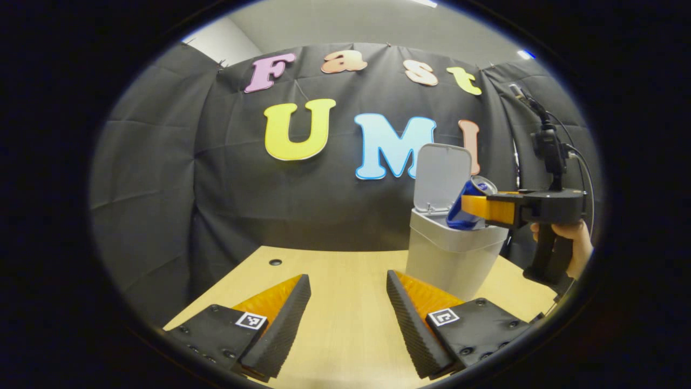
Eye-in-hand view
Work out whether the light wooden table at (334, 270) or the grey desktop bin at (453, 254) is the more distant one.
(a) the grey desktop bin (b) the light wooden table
b
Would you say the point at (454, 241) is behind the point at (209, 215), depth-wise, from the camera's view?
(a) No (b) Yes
a
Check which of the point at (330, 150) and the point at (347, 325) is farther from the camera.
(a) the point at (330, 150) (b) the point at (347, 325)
a
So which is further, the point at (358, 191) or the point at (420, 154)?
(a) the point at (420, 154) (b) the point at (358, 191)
b
